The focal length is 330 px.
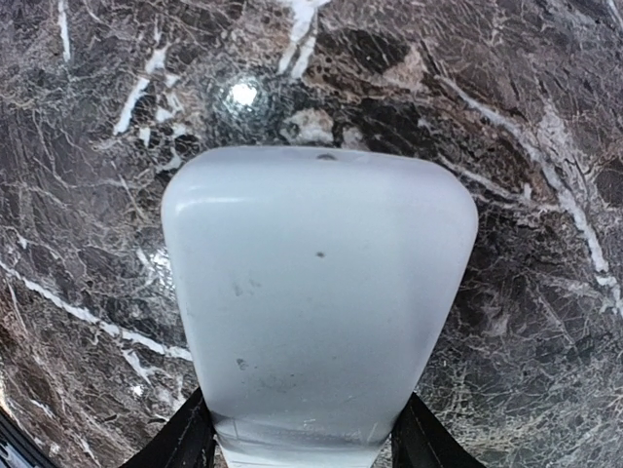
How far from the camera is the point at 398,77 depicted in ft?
0.306

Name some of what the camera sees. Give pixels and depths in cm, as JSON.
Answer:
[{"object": "remote control", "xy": [316, 292], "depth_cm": 5.5}]

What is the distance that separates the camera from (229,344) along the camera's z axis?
0.205 feet

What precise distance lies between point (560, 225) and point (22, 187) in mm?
244

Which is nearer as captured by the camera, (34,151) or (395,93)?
(395,93)

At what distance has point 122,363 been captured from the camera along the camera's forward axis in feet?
0.459

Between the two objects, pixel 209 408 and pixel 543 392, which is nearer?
pixel 209 408

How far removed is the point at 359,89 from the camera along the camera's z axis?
3.80 inches

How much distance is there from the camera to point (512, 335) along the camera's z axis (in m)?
0.101

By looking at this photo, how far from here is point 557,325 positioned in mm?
96

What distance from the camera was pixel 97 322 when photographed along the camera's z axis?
0.452 feet

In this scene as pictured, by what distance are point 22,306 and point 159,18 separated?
0.597 ft

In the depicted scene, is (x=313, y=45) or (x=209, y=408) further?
(x=313, y=45)

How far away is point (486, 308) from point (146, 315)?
0.133 m

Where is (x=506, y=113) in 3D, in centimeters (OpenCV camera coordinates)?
(6.5, -3.9, 8.8)

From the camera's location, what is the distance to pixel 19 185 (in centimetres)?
13.5

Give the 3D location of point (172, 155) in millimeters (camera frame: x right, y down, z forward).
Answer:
(-47, -29, 113)

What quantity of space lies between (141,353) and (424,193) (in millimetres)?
141
